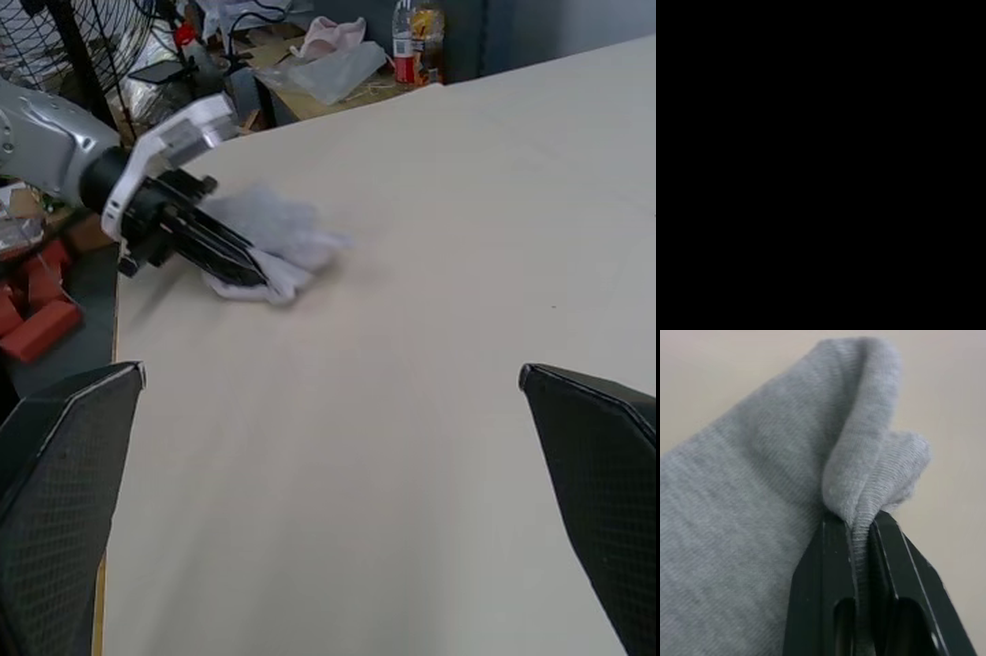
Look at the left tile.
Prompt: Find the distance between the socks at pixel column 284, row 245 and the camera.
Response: 37.5 centimeters

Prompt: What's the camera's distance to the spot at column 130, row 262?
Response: 36.9 centimeters

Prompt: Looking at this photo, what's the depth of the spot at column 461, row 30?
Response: 91.8 centimeters

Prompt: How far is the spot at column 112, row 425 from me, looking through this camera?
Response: 8.6 centimeters

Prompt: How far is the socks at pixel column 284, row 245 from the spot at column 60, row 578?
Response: 32.3 centimeters

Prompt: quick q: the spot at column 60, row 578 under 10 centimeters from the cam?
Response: yes

